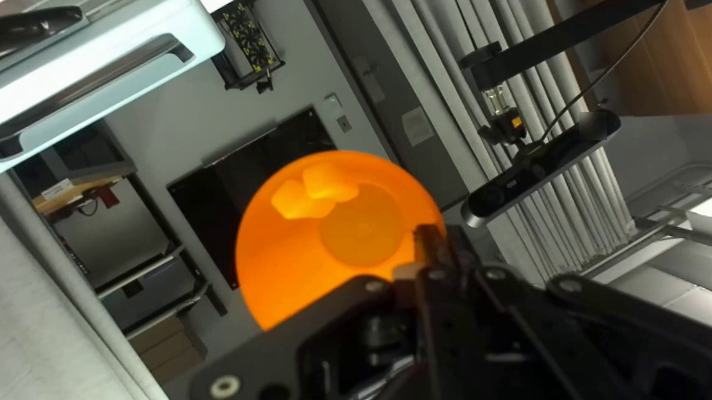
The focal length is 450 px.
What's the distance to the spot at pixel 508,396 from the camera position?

I'd say 0.3 ft.

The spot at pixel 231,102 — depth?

About 9.4 ft.

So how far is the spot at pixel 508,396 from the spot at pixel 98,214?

Looks like 10.9 ft.

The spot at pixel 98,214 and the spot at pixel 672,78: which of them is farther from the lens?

the spot at pixel 98,214

